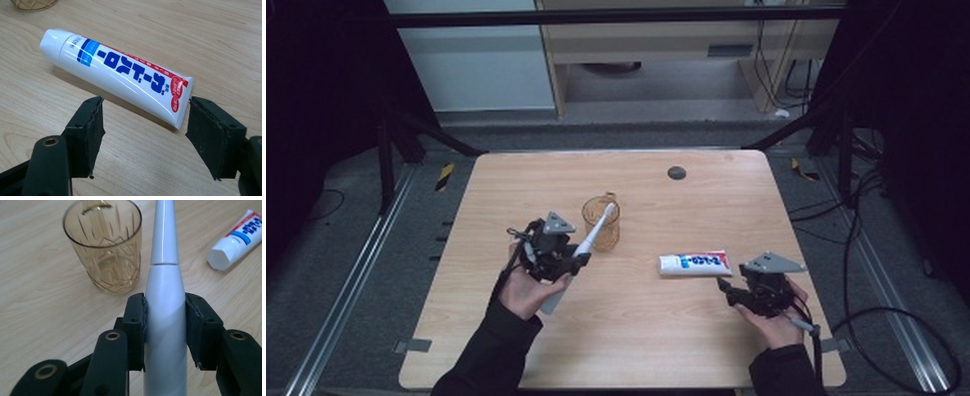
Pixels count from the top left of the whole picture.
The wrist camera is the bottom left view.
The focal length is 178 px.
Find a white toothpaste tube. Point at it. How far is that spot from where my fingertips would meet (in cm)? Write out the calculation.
Where the fingertips would meet: at (161, 309), depth ~ 11.4 cm
White toothpaste tube: at (240, 238), depth ~ 24.9 cm
Ahead = object depth - fingertip depth = 24.9 - 11.4 = 13.5 cm
Right of the fingertips ~ 12.3 cm
Down from the fingertips ~ -9.1 cm
Distance = sqrt(ahead**2 + right**2 + down**2) = sqrt(13.5**2 + 12.3**2 + (-9.1)**2) = 20.4 cm
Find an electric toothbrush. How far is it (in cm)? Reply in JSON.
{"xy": [164, 294], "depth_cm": 8.5}
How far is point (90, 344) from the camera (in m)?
0.22
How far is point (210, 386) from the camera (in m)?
0.20
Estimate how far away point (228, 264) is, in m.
0.24
